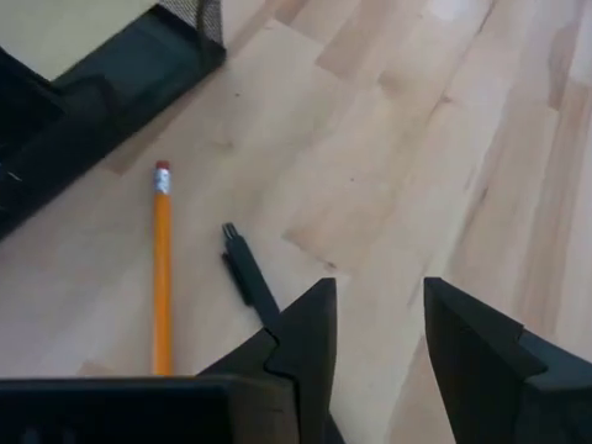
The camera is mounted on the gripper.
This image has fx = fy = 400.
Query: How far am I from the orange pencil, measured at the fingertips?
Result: 123 millimetres.
